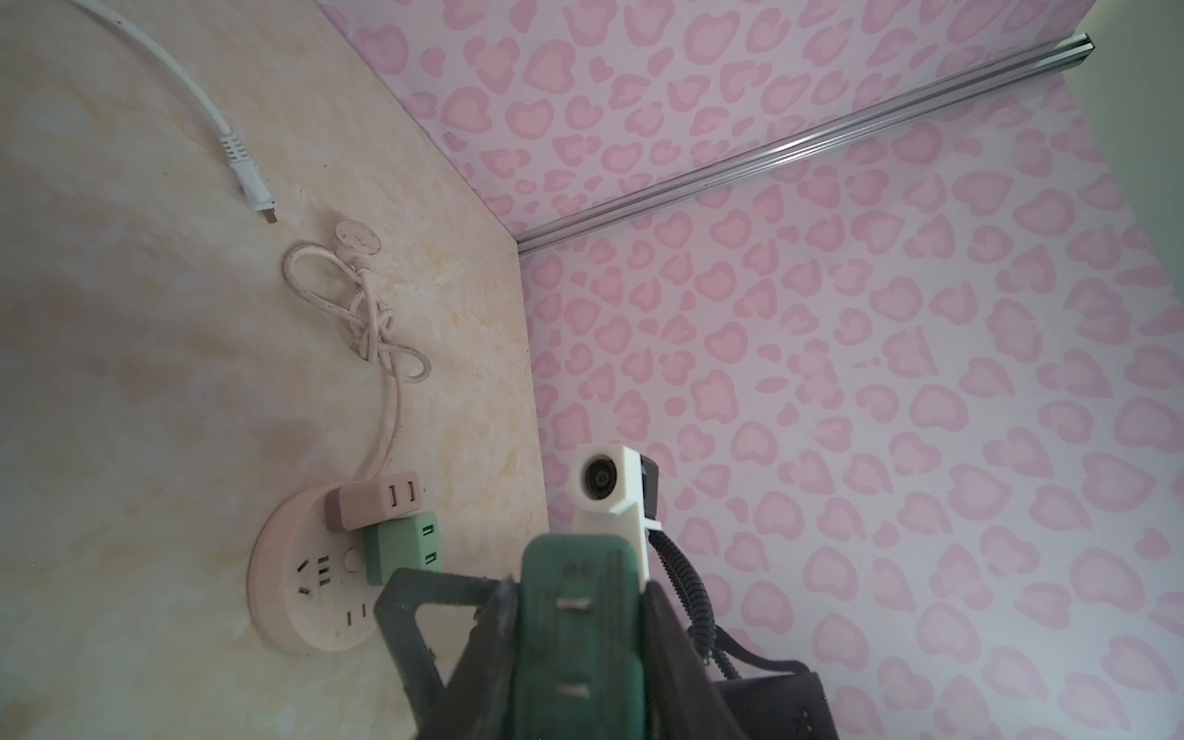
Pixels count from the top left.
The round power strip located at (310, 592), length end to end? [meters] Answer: It measures roughly 0.092 meters.
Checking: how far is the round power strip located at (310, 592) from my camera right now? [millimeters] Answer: I'd say 250 millimeters.
